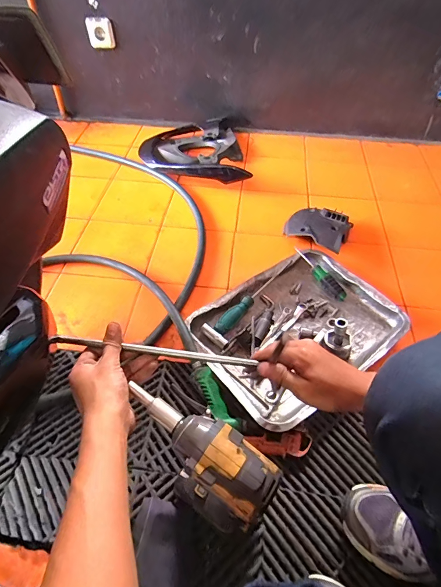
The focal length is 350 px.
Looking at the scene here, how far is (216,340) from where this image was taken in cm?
71.0

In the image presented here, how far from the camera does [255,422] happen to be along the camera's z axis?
59.3cm

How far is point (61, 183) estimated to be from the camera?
30.9 cm

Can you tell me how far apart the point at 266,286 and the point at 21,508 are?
1.943ft

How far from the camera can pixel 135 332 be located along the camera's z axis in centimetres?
79.6

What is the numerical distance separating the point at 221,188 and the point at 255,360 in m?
0.71

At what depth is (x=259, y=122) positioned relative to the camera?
1.34 meters

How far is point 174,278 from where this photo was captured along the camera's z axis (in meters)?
0.87

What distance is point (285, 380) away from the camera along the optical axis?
0.41 m

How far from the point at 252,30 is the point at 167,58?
0.30 metres

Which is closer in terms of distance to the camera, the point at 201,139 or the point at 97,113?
the point at 201,139

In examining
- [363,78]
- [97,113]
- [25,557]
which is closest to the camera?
[25,557]

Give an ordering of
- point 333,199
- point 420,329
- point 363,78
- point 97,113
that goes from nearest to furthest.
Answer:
point 420,329 → point 333,199 → point 363,78 → point 97,113

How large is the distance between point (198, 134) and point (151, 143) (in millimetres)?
195

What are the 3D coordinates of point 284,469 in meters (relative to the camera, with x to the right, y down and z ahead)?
(0.105, 0.288, 0.580)

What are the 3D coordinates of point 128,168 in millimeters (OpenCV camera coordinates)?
(-280, -383, 1083)

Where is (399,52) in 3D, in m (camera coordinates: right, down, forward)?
(0.531, -0.718, 1.053)

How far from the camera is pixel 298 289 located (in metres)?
0.80

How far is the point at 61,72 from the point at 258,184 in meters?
0.75

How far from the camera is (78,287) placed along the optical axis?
0.81 meters

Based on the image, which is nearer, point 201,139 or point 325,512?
point 325,512

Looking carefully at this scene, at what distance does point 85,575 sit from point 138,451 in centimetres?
36.1

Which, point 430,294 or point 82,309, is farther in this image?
point 430,294
